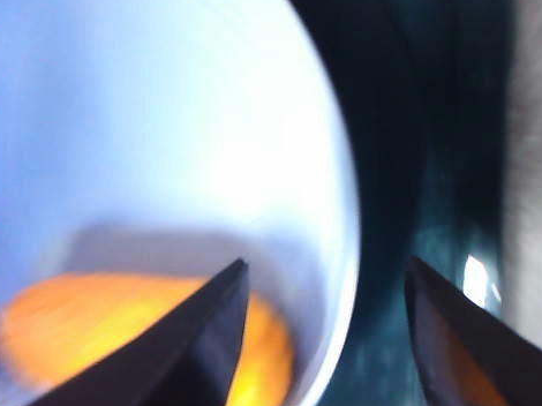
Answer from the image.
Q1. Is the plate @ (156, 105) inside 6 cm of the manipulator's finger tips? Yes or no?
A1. No.

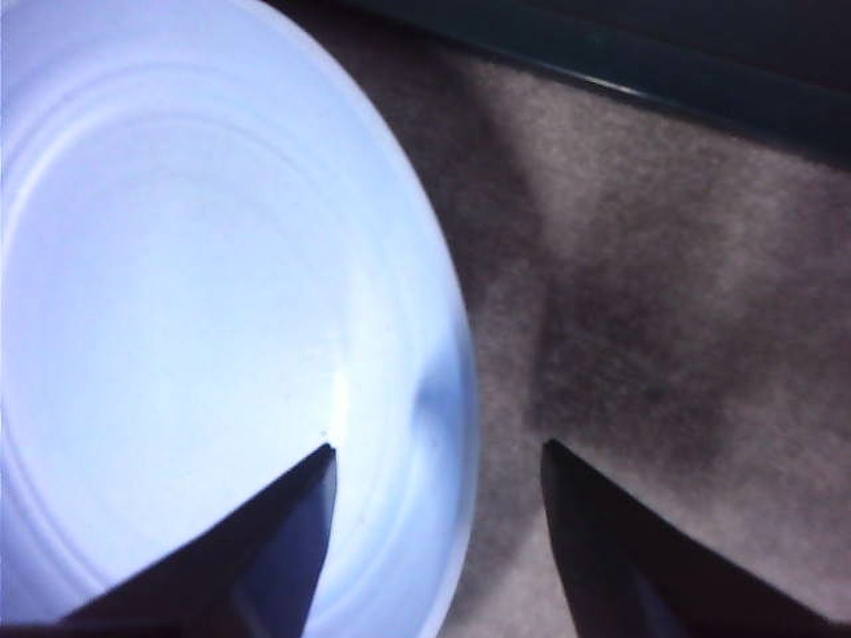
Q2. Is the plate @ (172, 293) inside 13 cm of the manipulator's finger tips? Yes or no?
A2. Yes.

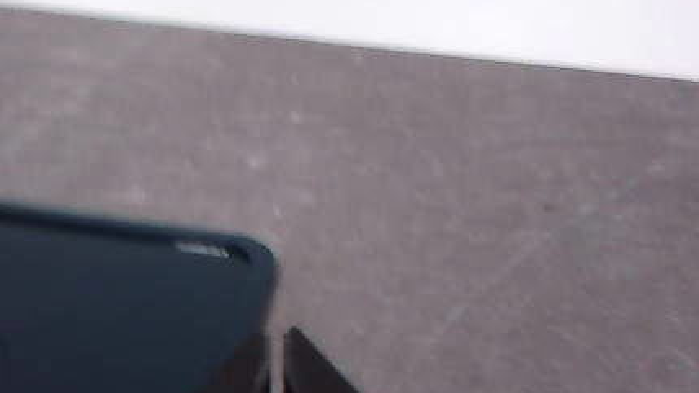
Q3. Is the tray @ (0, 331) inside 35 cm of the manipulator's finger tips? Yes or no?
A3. Yes.

